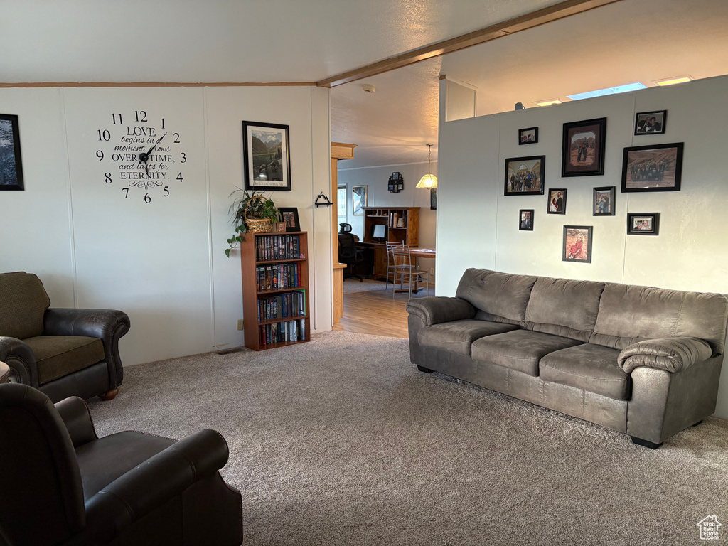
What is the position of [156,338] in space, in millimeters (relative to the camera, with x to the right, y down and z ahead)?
(-1937, 613, 4707)

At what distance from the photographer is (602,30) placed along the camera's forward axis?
3.68m

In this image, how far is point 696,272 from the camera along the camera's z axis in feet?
11.4

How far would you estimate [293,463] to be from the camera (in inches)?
109

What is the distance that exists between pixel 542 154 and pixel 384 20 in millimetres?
1805

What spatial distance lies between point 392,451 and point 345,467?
316mm

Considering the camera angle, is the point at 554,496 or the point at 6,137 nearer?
the point at 554,496

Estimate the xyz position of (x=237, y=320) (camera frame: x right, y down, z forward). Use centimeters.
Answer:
(-130, 49, 518)

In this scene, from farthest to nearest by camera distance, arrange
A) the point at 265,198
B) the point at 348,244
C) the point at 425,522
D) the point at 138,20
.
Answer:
1. the point at 348,244
2. the point at 265,198
3. the point at 138,20
4. the point at 425,522

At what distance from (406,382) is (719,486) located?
2.13 m

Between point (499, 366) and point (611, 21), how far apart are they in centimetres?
254

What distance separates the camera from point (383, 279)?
10844 mm

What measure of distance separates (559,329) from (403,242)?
615cm

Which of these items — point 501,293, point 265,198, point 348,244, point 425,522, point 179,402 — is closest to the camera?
point 425,522

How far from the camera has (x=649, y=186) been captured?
3.67 metres

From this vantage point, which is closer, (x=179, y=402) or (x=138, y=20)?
(x=138, y=20)

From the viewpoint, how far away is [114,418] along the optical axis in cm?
339

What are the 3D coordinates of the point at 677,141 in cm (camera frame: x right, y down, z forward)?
(217, -91, 350)

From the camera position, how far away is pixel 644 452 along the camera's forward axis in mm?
2893

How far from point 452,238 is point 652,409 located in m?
2.64

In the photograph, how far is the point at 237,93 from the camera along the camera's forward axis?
4965 millimetres

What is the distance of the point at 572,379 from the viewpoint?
3.21 metres

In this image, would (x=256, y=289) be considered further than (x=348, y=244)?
No
